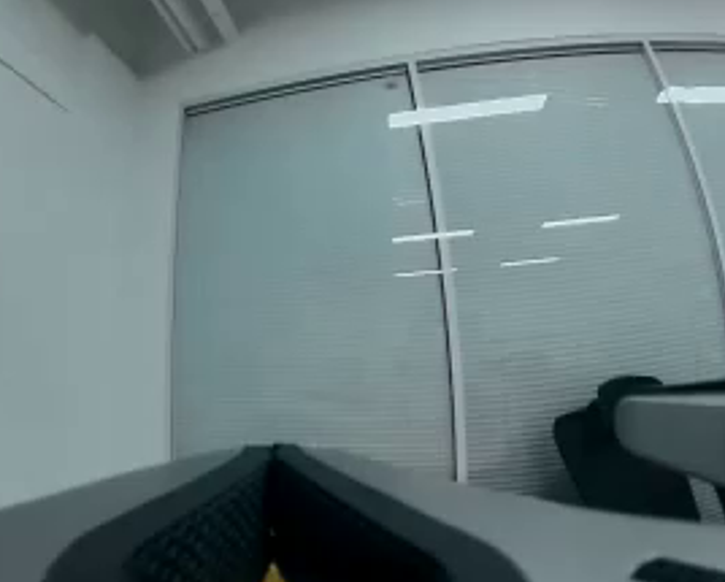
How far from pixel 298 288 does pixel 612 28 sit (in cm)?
181.1

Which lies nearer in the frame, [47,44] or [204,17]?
[47,44]

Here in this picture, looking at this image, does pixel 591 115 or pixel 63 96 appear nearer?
pixel 63 96

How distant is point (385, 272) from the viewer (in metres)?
1.49

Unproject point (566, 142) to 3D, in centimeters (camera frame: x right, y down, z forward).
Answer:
(81.4, -55.7, 151.3)

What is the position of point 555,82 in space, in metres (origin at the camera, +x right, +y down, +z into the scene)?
(0.835, -0.834, 1.556)

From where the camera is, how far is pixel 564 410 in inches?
53.82

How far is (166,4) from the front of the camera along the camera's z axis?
52.65 inches

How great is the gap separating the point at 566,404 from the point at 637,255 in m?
0.59

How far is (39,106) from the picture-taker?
1028mm

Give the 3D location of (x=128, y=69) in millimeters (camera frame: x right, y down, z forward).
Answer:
(-1084, -1072, 1562)

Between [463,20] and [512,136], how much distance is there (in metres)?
0.61

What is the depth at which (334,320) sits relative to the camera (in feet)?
4.80

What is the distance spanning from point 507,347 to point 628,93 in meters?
1.19

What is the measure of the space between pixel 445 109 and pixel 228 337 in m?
1.24

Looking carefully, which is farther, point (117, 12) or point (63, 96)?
point (117, 12)

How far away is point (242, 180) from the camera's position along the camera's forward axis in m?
1.58

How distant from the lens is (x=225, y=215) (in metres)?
1.56

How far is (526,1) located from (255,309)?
182.4 cm

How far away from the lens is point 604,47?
5.072 ft

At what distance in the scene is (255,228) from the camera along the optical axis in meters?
1.54
